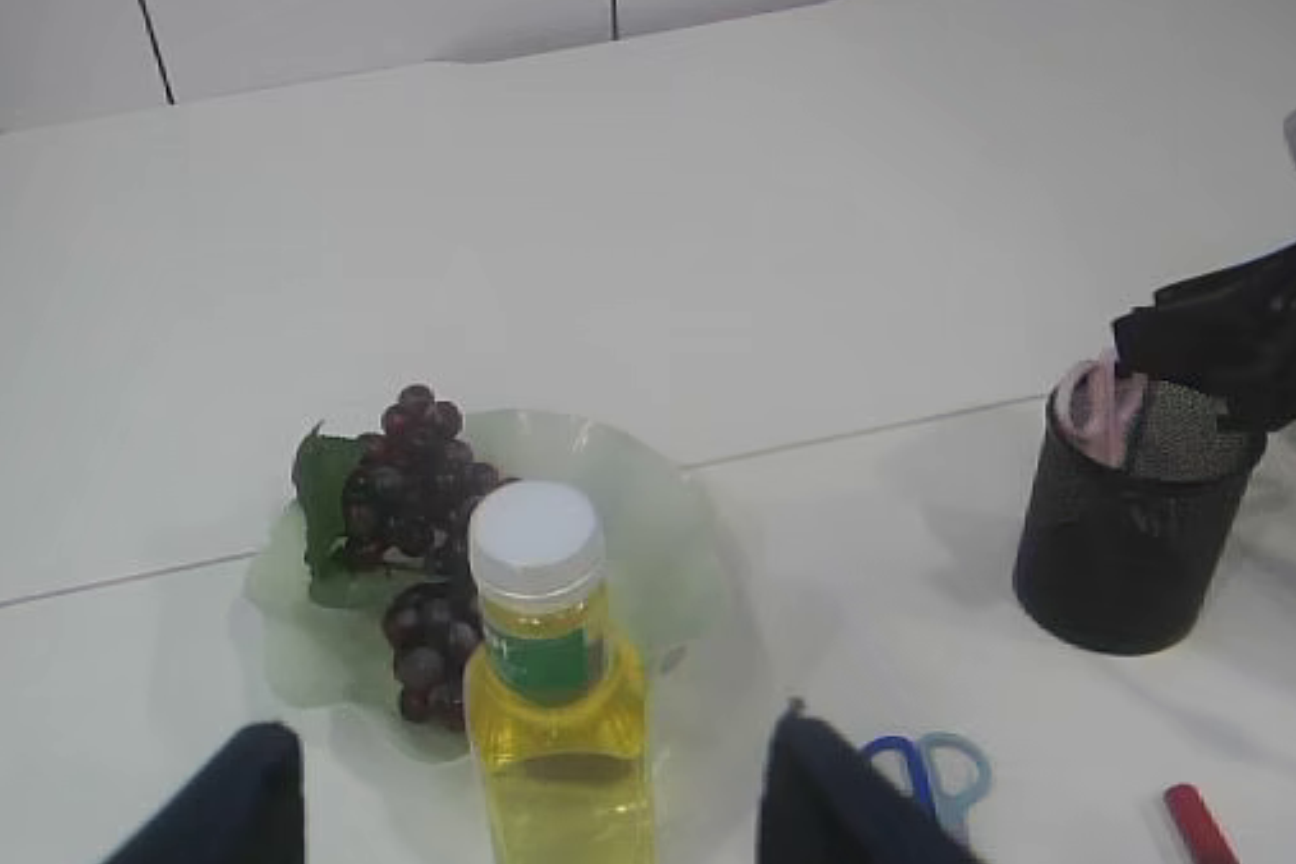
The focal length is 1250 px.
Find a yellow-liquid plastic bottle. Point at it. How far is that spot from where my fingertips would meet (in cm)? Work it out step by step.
Where the fingertips would meet: at (531, 807), depth ≈ 12.0 cm
Yellow-liquid plastic bottle: at (553, 681), depth ≈ 38.8 cm
Forward = object depth - fingertip depth = 38.8 - 12.0 = 26.8 cm
Right of the fingertips ≈ 1.2 cm
Down from the fingertips ≈ 3.2 cm
Distance = sqrt(forward^2 + right^2 + down^2) = sqrt(26.8^2 + 1.2^2 + 3.2^2) = 27.0 cm
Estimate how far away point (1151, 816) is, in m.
0.503
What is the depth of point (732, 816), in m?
0.520
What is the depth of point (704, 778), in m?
0.535
